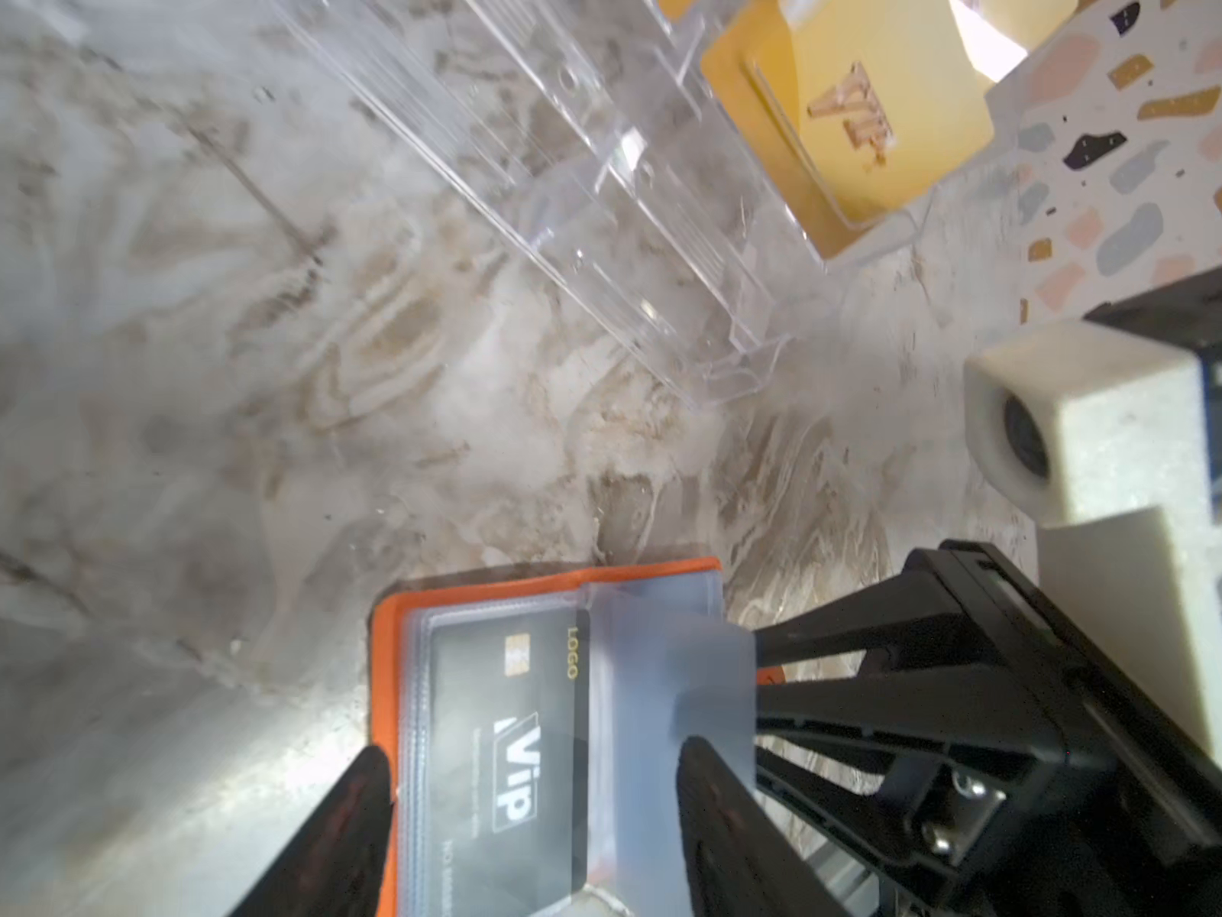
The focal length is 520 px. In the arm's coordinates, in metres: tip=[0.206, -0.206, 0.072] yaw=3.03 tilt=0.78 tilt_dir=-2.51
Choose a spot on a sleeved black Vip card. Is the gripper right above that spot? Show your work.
Sleeved black Vip card: at (505, 851)
Going straight down, the gripper lands at: (404, 688)
Gap right in the image: about 0.030 m
Gap up in the image: about -0.048 m
Image right, in the arm's axes = (cos(yaw), sin(yaw)) = (cos(3.03), sin(3.03)) = (-0.994, 0.111)
Image up, in the arm's axes = (-sin(yaw), cos(yaw)) = (-0.111, -0.994)
Move = gap right * image right + gap up * image up = 0.030 * (-0.994, 0.111) + (-0.048) * (-0.111, -0.994) = (-0.024, 0.051) m
New position = tip + move = (0.206, -0.206) + (-0.024, 0.051) = (0.182, -0.155) m
Distance to move = sqrt((-0.024)^2 + 0.051^2) = 0.056 m
Lined up (within 0.02 m)? 0.056 >= 0.02, so no
